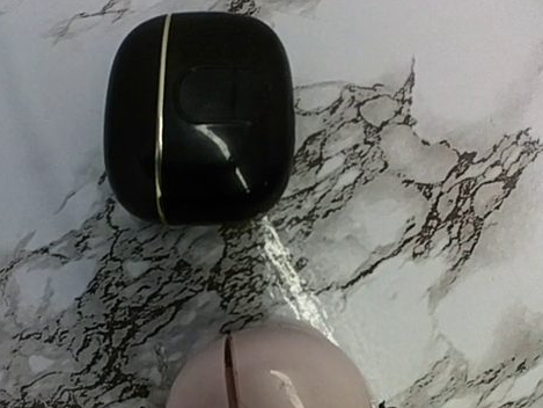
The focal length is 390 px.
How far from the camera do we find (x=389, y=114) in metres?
0.109

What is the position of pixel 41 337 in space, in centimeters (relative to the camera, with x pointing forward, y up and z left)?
(9.2, -3.7, 6.4)

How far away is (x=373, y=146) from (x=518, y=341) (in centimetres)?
8.0

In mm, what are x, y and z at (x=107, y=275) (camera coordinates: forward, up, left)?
(96, -18, 43)

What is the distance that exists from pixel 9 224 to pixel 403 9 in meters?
0.139

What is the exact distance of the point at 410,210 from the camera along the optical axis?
0.106m

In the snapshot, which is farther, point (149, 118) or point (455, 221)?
point (455, 221)

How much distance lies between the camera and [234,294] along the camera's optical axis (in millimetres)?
99

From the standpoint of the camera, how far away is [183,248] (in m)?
0.099

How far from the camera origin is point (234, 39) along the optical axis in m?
0.085

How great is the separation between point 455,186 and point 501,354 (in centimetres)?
5.6

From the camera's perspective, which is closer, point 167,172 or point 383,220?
point 167,172

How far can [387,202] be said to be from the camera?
0.106 metres

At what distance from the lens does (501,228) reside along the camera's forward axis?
0.358 feet

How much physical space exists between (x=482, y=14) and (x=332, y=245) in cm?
10.4

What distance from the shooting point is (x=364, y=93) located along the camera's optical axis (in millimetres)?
109

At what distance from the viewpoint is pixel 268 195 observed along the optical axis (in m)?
0.088

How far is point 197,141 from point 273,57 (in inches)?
1.08

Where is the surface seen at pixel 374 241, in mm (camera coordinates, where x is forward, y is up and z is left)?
(104, -10, -28)

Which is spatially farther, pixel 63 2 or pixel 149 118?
pixel 63 2

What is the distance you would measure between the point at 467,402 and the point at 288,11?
13.3 centimetres
